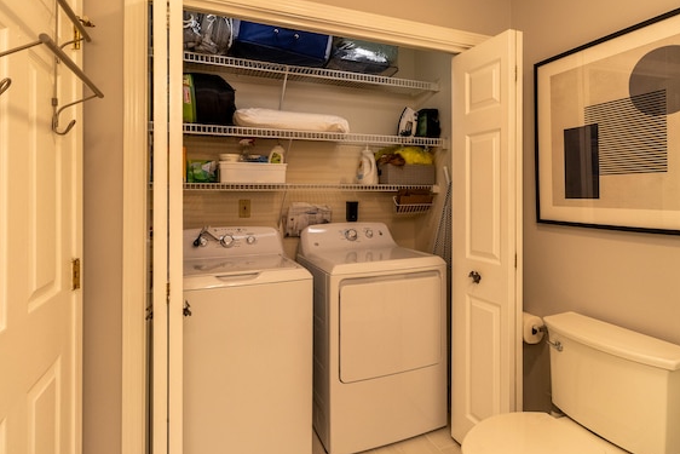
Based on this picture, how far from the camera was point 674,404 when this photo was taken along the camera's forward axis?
1.19 metres

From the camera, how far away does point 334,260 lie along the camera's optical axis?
207 cm

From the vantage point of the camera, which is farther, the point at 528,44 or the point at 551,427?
the point at 528,44

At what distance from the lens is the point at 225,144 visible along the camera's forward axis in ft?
8.21

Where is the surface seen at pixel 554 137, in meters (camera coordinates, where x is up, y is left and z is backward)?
(0.43, -1.02, -1.77)

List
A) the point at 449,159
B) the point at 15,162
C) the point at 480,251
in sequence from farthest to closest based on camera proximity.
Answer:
the point at 449,159 > the point at 480,251 > the point at 15,162

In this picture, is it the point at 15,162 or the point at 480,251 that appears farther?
the point at 480,251

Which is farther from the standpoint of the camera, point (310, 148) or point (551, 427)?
point (310, 148)

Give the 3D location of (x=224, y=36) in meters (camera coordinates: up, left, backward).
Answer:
(1.04, 0.63, -2.10)

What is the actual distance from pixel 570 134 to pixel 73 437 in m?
2.26

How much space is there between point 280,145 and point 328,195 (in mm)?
491

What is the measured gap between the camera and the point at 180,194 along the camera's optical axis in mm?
1111

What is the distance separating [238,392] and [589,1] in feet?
7.65

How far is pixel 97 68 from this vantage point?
1.39 m

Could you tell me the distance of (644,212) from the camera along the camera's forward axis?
1400mm

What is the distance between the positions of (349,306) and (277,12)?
4.57ft

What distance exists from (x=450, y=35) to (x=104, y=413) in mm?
2226

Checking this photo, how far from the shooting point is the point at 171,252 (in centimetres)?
112

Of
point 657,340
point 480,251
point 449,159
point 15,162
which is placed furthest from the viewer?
point 449,159

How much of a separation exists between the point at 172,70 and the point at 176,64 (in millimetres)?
22

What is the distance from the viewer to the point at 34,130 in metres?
0.98

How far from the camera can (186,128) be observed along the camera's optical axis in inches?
82.2

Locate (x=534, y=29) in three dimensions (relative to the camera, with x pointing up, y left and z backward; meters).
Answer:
(1.01, -1.00, -1.90)
